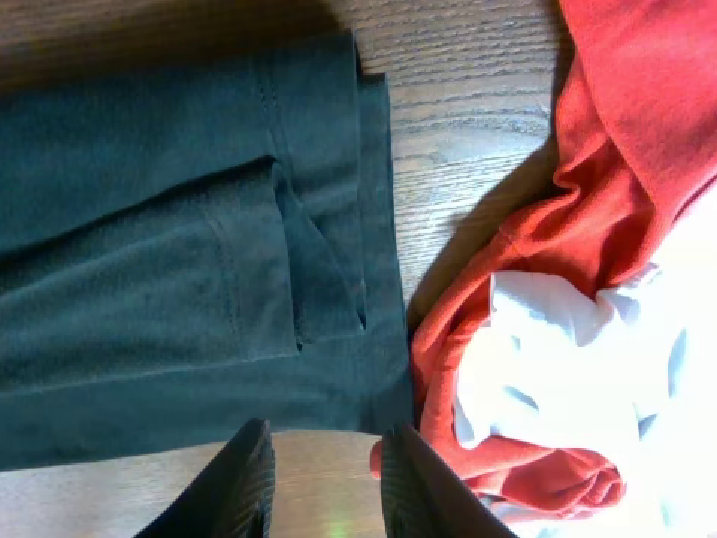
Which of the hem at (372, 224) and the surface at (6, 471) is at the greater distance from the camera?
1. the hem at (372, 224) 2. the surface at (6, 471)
2
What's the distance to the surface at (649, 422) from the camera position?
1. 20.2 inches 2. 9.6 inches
2
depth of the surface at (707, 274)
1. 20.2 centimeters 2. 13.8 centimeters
1
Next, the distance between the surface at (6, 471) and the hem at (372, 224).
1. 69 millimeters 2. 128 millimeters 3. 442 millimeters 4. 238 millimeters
4
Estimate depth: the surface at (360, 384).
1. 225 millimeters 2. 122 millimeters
1
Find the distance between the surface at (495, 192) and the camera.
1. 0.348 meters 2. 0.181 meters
2
